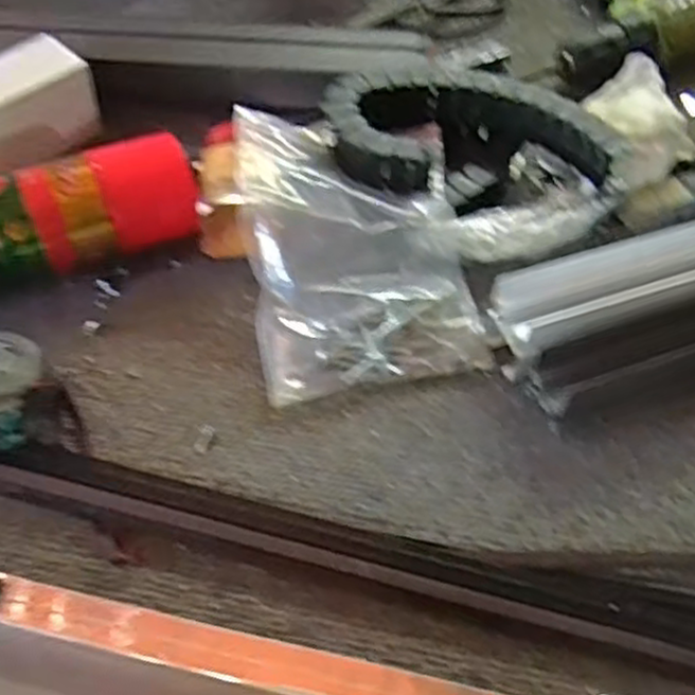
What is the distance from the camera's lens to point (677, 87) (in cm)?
68.2

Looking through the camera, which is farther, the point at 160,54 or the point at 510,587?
the point at 160,54

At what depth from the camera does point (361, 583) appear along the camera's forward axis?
1.380ft

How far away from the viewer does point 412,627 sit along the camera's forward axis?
40.9cm

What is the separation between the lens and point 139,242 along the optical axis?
1.636 ft

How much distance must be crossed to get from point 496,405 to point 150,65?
1.104 ft

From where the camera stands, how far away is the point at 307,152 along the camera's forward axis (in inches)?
21.69

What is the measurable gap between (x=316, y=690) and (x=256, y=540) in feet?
0.295

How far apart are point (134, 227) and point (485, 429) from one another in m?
0.241

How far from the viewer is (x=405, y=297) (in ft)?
1.669

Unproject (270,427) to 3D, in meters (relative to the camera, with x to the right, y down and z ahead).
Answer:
(-0.044, 0.045, 0.466)

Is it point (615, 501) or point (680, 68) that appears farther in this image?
point (680, 68)

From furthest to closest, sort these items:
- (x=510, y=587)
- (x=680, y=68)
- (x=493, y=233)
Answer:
(x=680, y=68) > (x=493, y=233) > (x=510, y=587)

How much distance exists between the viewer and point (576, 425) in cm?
47.7

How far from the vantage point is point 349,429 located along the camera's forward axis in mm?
467

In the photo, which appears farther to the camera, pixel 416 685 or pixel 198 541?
pixel 198 541

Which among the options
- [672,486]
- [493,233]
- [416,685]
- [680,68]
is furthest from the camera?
[680,68]

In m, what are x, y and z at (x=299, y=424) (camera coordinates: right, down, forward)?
(-0.027, 0.044, 0.467)

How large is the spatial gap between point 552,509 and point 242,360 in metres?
0.198

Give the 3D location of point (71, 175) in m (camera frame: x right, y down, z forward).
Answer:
(-0.164, -0.102, 0.485)

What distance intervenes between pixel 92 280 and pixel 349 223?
16.8 cm

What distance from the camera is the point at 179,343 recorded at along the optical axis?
1.649 feet

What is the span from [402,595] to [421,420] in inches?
4.03
